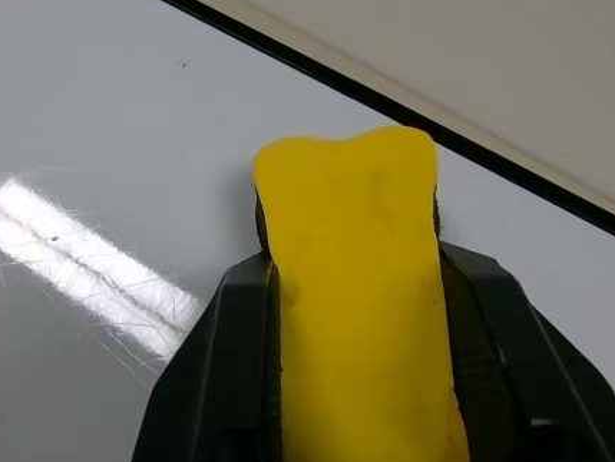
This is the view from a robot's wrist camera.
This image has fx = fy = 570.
From the lens, point column 360, row 454 is about 3.2 inches away.
Between point column 556, row 382 and point column 198, row 126, the lens is nearest to point column 556, row 382.
Straight-line distance, point column 318, row 281 to point column 198, row 126: 2.1 inches.
Looking through the camera, point column 197, row 258 is about 4.6 inches away.
Point column 459, row 102 is at a depth of 5.2 inches.
